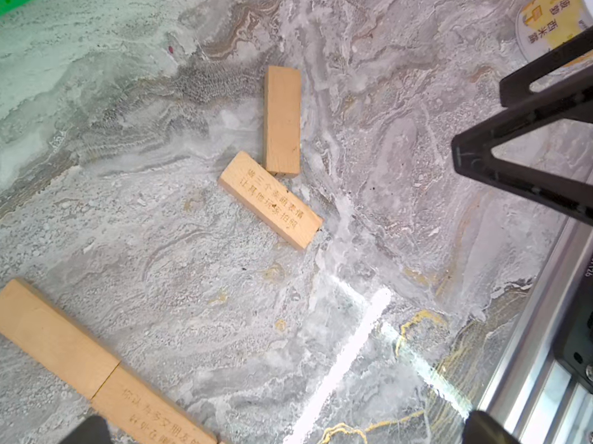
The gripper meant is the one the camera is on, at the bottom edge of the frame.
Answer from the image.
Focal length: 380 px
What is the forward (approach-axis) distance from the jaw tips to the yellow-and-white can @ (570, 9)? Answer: 29.4 cm.
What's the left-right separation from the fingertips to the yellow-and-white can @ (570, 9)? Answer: Right by 23.8 cm.
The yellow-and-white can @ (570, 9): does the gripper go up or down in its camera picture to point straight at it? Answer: Up.
